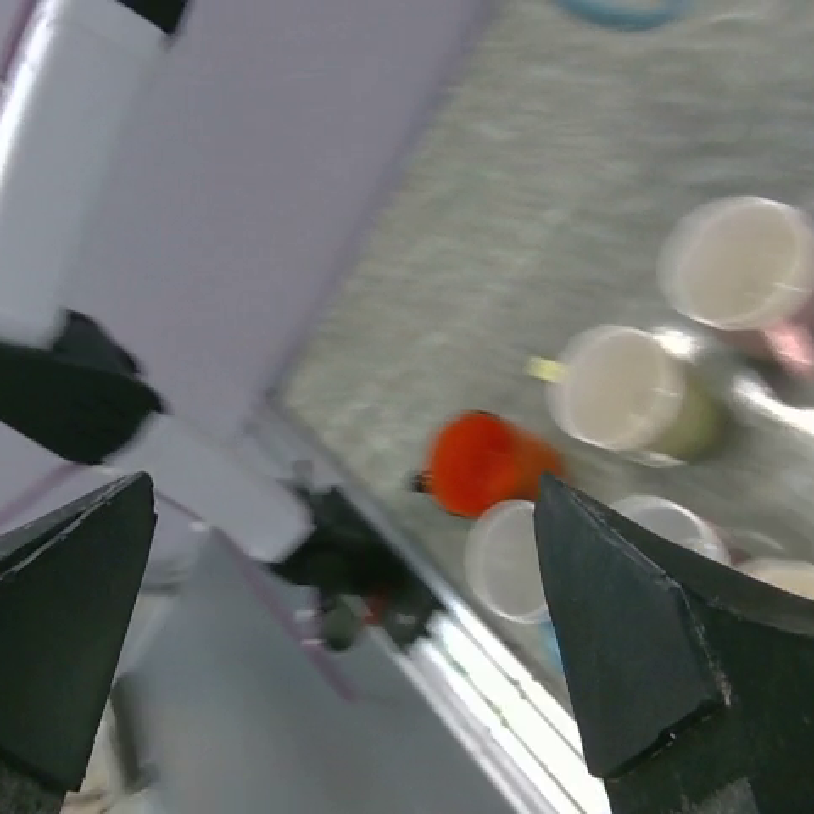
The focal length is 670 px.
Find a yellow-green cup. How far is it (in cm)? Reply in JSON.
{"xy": [630, 392], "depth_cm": 46.9}
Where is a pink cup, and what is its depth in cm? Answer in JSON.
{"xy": [747, 263], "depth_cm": 45.3}
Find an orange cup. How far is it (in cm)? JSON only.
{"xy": [487, 462], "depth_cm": 57.3}
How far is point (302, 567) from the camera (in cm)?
58.7
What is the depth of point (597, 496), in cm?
54.9
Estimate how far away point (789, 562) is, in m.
0.445
